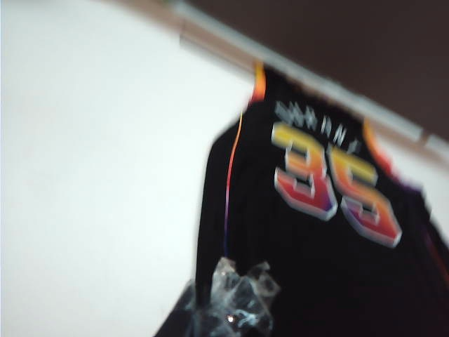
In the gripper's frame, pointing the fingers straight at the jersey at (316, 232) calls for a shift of 110 millimetres to the right and 172 millimetres down.
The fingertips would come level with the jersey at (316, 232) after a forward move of 235 millimetres.
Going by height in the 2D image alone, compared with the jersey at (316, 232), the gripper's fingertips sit lower.
